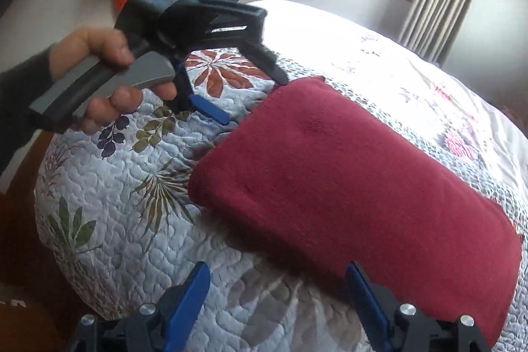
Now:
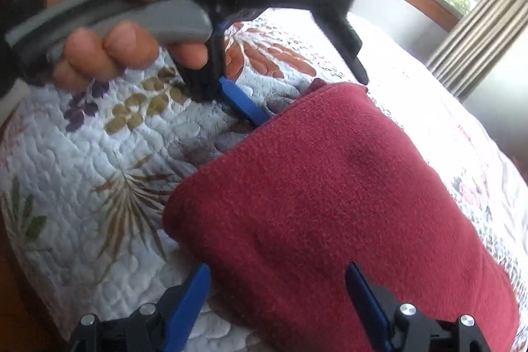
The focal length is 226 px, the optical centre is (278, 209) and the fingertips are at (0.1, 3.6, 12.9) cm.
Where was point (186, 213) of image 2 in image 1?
[200, 190]
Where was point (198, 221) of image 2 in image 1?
[209, 192]
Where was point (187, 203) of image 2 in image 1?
[198, 184]
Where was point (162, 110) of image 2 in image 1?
[173, 128]
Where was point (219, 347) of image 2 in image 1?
[235, 270]
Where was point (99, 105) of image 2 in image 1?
[125, 134]
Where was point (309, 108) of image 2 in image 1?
[270, 103]
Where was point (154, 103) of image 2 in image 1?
[165, 125]
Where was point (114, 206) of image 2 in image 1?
[152, 196]
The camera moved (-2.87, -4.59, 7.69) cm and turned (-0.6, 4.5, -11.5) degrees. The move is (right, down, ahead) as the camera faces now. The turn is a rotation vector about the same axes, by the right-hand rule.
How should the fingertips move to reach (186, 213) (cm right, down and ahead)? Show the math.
Match in image 1: (200, 190)
Lens distortion: too large to triangulate
Depth: about 13.4 cm
Right of the camera: about -5.8 cm
Down from the camera: about 0.3 cm
Offset = (right, down, depth) - fingertips = (-5.8, 0.3, 13.4) - (0.1, 3.6, 12.9) = (-5.9, -3.3, 0.5) cm
Would closing now pinch that exact spot? no
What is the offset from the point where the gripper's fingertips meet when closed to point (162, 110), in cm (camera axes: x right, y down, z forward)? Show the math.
Match in image 1: (173, 128)
Lens distortion: too large to triangulate
Depth: about 17.0 cm
Right of the camera: about -10.5 cm
Down from the camera: about -8.9 cm
Offset = (right, down, depth) - fingertips = (-10.5, -8.9, 17.0) - (0.1, 3.6, 12.9) = (-10.6, -12.5, 4.1) cm
Would closing now pinch that exact spot? no
